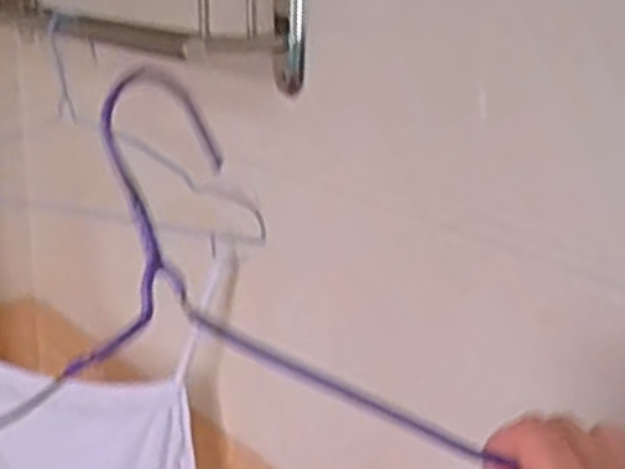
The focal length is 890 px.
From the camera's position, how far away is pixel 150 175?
877 mm

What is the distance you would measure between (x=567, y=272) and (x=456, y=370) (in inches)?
5.53

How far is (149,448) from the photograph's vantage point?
886 mm

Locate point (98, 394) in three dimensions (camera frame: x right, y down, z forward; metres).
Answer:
(-0.213, 0.160, 0.871)

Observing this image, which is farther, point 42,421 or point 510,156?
point 42,421

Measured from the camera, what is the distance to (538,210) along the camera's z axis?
583mm

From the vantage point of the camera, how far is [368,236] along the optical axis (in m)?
0.724

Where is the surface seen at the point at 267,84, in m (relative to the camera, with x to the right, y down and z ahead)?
(-0.039, -0.127, 0.775)

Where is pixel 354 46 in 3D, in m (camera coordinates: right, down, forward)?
(0.032, -0.142, 0.697)

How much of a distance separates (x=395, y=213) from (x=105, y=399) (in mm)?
368

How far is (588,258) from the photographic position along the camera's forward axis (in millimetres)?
564

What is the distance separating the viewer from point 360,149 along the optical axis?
0.713m

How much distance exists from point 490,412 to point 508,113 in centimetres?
22.4

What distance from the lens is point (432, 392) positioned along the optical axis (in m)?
0.706

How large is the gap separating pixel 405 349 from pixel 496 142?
198mm

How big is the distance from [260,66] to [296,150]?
3.08 inches

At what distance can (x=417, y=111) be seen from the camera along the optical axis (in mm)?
661

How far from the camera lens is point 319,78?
0.730 m

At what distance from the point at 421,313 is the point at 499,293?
0.087m
